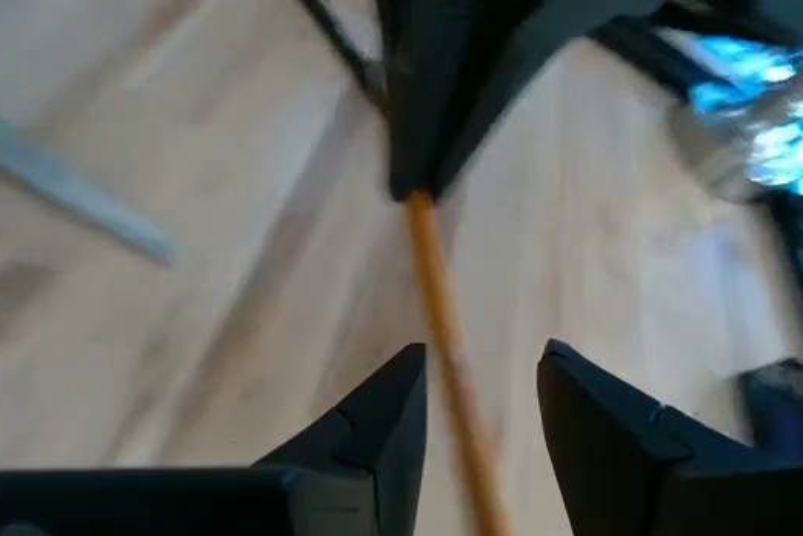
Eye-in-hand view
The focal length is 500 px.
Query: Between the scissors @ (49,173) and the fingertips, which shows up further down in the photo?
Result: the fingertips
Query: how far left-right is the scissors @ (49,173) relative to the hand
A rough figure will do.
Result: left: 16 cm
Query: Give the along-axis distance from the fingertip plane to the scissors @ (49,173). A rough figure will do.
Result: 9 cm
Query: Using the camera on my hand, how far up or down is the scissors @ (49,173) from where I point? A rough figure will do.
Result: up: 3 cm
